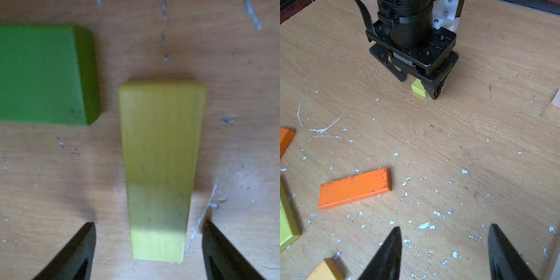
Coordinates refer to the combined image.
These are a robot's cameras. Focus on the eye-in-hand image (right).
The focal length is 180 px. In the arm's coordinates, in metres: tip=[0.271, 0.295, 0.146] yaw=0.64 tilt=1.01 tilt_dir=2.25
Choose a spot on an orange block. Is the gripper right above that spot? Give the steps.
Orange block: at (354, 188)
Going straight down, the gripper lands at: (448, 242)
Error right in the picture ≈ -0.121 m
Error up in the picture ≈ 0.055 m
Picture right, in the arm's axes = (cos(yaw), sin(yaw)) = (cos(0.64), sin(0.64)) = (0.802, 0.597)
Picture up, in the arm's axes = (-sin(yaw), cos(yaw)) = (-0.597, 0.802)
Move = error right * picture right + error up * picture up = -0.121 * (0.802, 0.597) + 0.055 * (-0.597, 0.802) = (-0.130, -0.028) m
Goal = tip + move = (0.271, 0.295) + (-0.130, -0.028) = (0.141, 0.267) m
Length of the move = sqrt((-0.130)^2 + (-0.028)^2) = 0.133 m
Lined up (within 0.02 m)? 0.133 >= 0.02, so no
